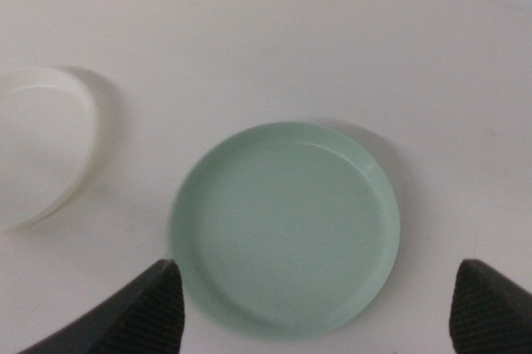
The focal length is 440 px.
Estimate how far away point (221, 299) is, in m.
0.354
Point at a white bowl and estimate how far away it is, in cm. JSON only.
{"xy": [28, 143], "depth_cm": 46.4}
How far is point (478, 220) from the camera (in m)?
0.355
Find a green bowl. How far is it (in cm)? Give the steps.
Position in the image: (286, 236)
Opposite edges: (169, 230), (399, 230)
Size in the image = 399 - 169 = 230 px
True size ≈ 18.7 cm
Depth = focal length × true size / size in the image = 440 × 18.7 / 230 = 35.8 cm
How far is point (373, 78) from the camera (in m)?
0.424
